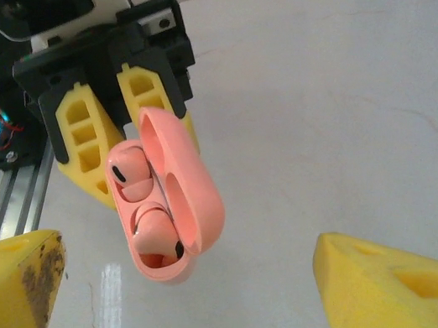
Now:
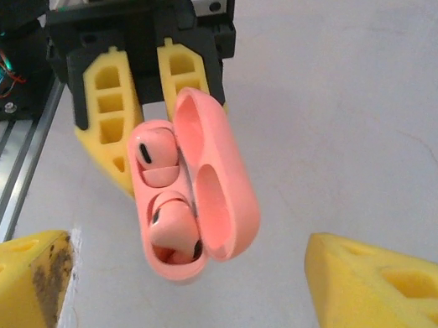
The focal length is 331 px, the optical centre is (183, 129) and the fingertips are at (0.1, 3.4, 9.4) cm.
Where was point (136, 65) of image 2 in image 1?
[106, 92]
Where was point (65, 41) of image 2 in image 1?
[35, 86]
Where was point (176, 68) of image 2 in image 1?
[137, 89]
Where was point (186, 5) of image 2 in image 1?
[136, 29]
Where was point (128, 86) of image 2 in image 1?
[97, 115]
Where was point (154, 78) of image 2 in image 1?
[122, 101]
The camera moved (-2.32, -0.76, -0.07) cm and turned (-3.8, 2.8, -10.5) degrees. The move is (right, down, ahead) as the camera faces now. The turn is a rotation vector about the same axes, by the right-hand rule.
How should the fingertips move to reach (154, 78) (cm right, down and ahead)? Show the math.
In image 1: (122, 101)
Lens distortion: small
Without the rotation = (122, 101) rotated by (3.8, -2.8, 10.5) degrees = (113, 66)
Shift in x = 113 − 154 = -41 px
Pixels from centre = 113 − 183 = -70 px
Depth = (focal length × move right − pixels from centre × move ahead) / shift = (331 × (-2.32) − (-70) × (-0.07)) / (-41) = (-767.92 − 4.9) / (-41) = -772.82 / (-41) = 18.8 cm
Right of the camera = (x − centre x) × depth / focal length = (154 − 183) × 18.8 / 331 = -1.6 cm
Down from the camera = (y − centre y) × depth / focal length = (78 − 129) × 18.8 / 331 = -2.9 cm
From the fingertips = (right, down, depth) − fingertips = (-1.6, -2.9, 18.8) − (0.1, 3.4, 9.4) = (-1.7, -6.3, 9.4) cm
Is that point where the fingertips would close? no
